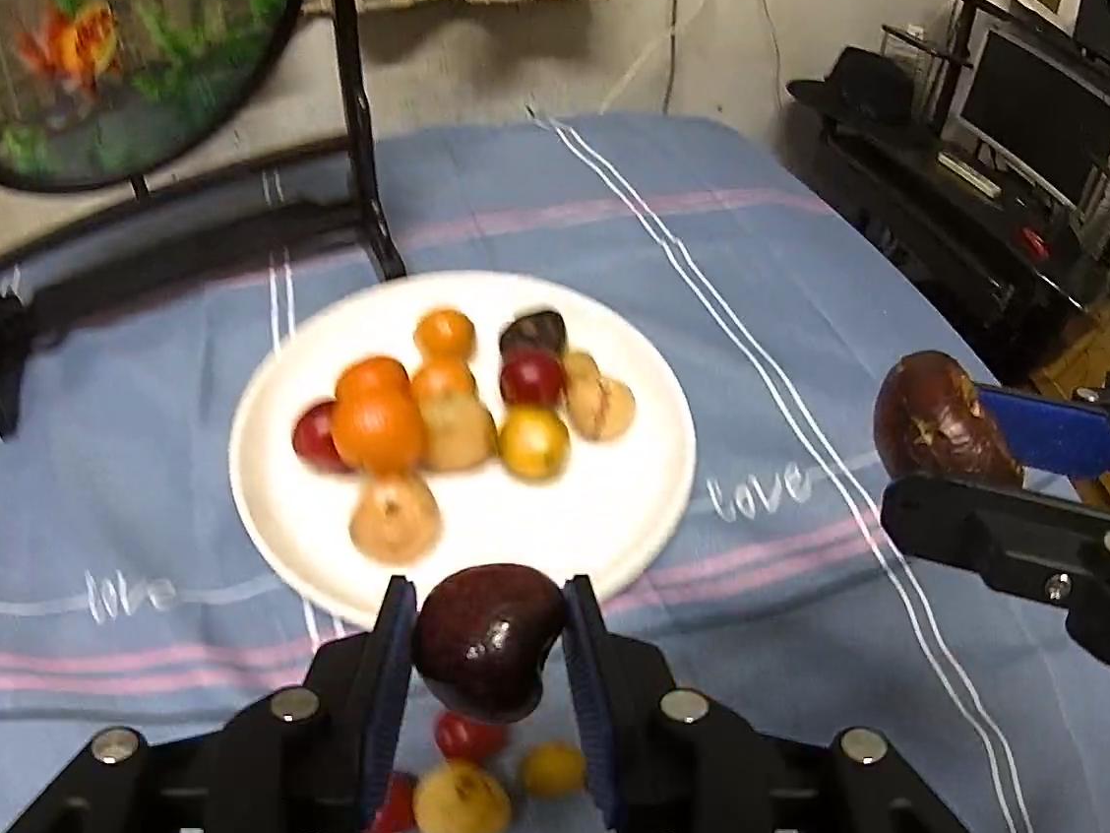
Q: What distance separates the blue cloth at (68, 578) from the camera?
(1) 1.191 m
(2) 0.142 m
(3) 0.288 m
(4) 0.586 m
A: (3)
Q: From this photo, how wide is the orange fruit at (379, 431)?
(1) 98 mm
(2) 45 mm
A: (2)
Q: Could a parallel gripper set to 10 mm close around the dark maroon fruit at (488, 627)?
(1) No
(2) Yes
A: (1)
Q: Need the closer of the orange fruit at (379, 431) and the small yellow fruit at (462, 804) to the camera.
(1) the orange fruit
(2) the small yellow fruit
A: (2)
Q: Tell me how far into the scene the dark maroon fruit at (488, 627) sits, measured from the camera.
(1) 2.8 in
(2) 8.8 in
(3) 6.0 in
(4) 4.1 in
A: (4)
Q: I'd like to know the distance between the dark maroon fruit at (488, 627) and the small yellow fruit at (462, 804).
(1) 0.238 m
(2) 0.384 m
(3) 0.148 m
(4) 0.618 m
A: (3)
